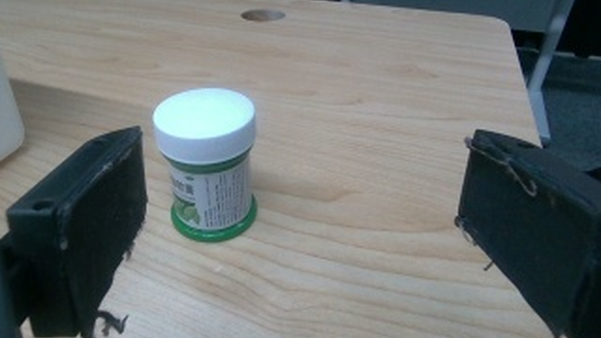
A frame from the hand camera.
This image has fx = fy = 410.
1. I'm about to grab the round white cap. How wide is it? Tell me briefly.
That'd be about 1.5 inches.
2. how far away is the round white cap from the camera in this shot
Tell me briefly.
Approximately 6.2 inches.
